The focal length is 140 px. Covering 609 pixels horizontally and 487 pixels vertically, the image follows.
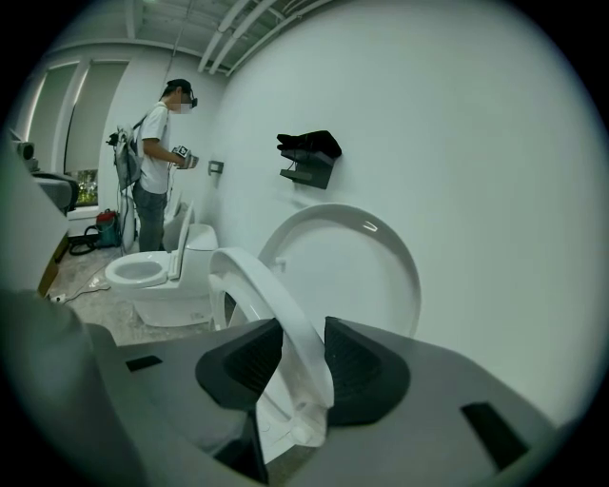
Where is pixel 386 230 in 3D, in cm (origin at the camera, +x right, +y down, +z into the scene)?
(12.1, -2.1, 19.1)

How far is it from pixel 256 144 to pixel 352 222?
838mm

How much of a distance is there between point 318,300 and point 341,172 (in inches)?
14.52

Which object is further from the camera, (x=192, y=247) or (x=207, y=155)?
(x=207, y=155)

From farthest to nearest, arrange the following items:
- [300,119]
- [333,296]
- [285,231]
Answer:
[300,119] → [285,231] → [333,296]

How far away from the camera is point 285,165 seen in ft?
1.87

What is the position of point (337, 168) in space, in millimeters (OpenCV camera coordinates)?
(105, -240, 414)

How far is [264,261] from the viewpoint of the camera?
1.117 ft

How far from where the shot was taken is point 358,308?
223 millimetres

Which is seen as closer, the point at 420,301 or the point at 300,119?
the point at 420,301

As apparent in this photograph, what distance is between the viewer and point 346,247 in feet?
0.81

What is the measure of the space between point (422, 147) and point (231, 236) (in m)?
1.11

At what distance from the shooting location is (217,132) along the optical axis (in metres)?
1.36

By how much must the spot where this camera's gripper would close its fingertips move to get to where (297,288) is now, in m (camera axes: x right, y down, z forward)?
(-0.008, 0.043, 0.200)

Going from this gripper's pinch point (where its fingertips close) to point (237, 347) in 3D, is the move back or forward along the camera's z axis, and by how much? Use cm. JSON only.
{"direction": "back", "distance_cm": 4.8}

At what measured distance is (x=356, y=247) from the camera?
23.6cm

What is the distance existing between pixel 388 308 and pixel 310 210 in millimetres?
216

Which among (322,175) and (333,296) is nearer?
(333,296)

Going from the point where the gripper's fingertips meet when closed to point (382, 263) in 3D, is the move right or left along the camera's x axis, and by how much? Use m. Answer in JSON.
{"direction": "right", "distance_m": 0.130}

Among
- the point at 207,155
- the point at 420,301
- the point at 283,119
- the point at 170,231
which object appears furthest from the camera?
the point at 207,155

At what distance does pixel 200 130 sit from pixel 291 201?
2295mm

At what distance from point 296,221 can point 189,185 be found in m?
2.17

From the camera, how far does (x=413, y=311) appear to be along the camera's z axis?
162 mm

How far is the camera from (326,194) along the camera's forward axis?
0.45m

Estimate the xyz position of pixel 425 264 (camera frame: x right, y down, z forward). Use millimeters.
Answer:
(285, 47, 274)

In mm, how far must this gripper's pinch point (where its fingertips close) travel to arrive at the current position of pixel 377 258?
168

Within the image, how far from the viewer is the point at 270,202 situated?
0.65 m
